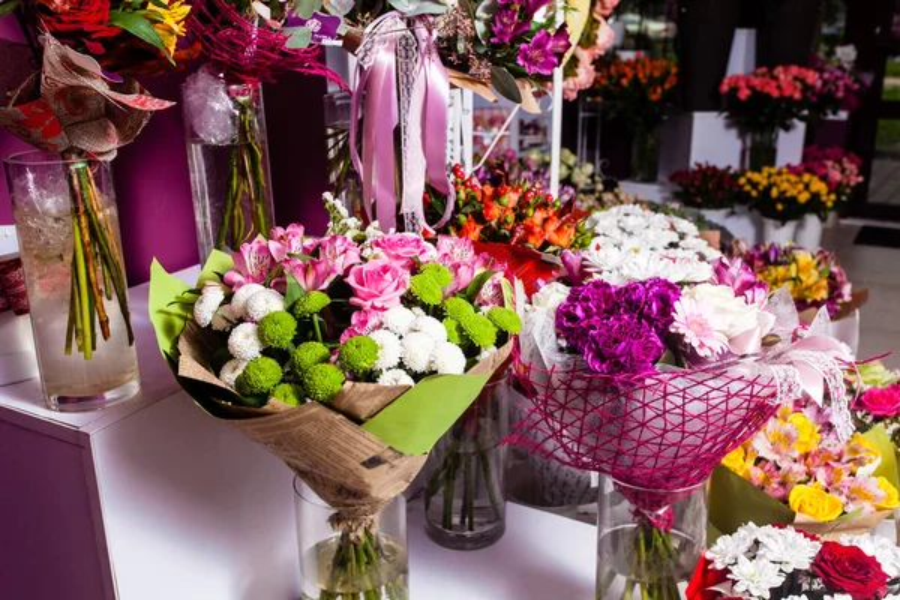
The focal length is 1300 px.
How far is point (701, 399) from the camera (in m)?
1.34
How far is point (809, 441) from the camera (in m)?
1.76
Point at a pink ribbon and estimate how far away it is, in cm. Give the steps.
Pixel: (398, 107)
Endpoints: (399, 14), (407, 230)
Size in pixels = √((407 − 399)² + (230 − 14)²) = 216 px
True size ≈ 29.5 cm
Distance = focal length × true size ÷ size in pixels = 1300 × 29.5 ÷ 216 = 177.5 cm
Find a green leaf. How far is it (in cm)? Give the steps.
Pixel: (137, 27)
Endpoints: (110, 11), (167, 51)
Size in pixels = √((167 − 110)² + (51 − 11)²) = 70 px
True size ≈ 7.2 cm
Distance = focal length × true size ÷ size in pixels = 1300 × 7.2 ÷ 70 = 133.7 cm
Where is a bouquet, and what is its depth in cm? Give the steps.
Pixel: (803, 477)
Endpoints: (713, 477), (896, 479)
Size in pixels = √((896 − 713)² + (479 − 477)²) = 183 px
True size ≈ 24.1 cm
Distance = focal length × true size ÷ size in pixels = 1300 × 24.1 ÷ 183 = 171.2 cm
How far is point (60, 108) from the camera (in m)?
1.38
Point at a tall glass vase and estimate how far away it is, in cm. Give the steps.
Pixel: (227, 161)
Endpoints: (219, 74), (234, 249)
Size in pixels = √((234 − 219)² + (249 − 74)²) = 176 px
True size ≈ 22.5 cm
Distance = focal length × true size ÷ size in pixels = 1300 × 22.5 ÷ 176 = 166.2 cm
